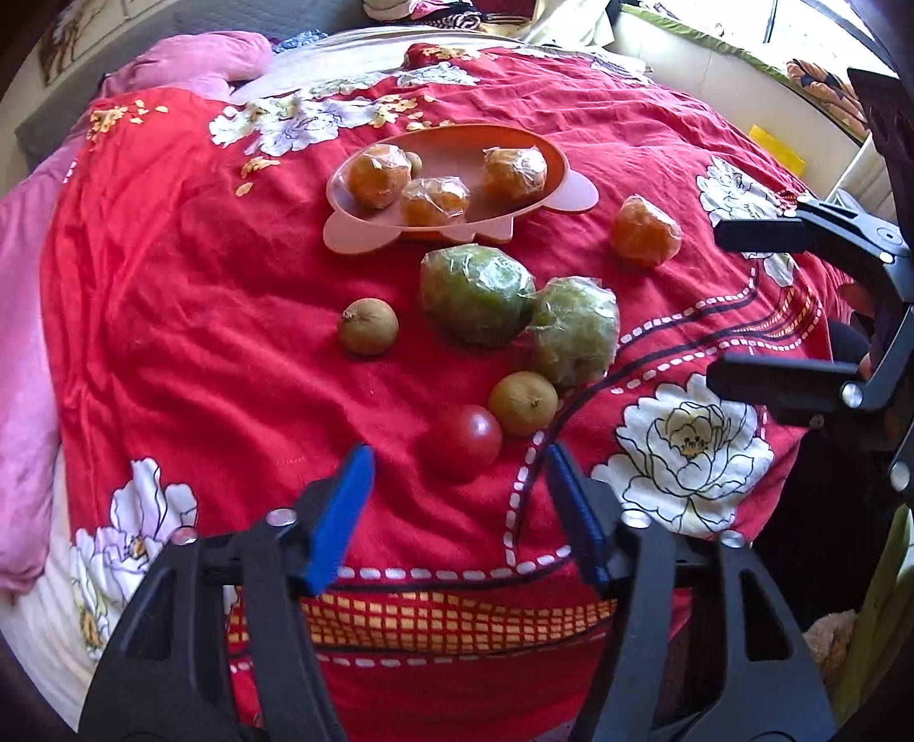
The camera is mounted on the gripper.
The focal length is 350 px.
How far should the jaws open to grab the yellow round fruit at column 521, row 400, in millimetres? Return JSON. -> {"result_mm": 25}
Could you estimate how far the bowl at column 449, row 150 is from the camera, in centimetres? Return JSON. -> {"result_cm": 23.2}
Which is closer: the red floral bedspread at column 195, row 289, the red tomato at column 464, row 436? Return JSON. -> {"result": "red tomato"}
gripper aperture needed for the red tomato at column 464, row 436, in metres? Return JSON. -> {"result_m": 0.027}
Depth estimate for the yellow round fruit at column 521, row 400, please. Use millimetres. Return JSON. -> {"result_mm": 133}
